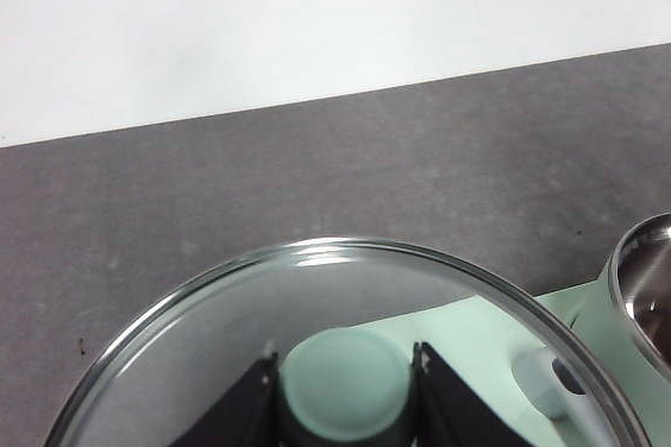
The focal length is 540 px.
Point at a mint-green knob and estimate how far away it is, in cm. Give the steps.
Pixel: (346, 392)
Endpoints: (280, 403), (413, 403)
Size in pixels = 413 - 280 = 133 px
Real size ≈ 2.6 cm
Depth = focal length × real size / size in pixels = 540 × 2.6 / 133 = 10.6 cm
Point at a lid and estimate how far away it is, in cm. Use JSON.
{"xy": [405, 294], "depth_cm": 18.6}
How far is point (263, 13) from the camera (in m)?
0.57
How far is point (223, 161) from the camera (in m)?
0.58
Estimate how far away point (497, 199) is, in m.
0.56
